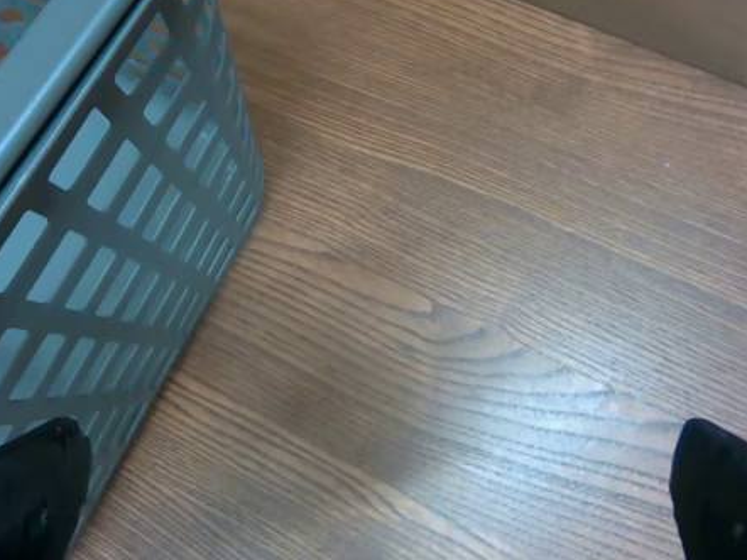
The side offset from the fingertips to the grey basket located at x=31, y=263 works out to 10.2 cm to the left.
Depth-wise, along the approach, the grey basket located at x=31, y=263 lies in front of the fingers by 7.4 cm.
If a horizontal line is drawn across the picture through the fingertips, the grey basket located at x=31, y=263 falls above it.
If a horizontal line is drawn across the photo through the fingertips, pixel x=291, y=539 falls below it.
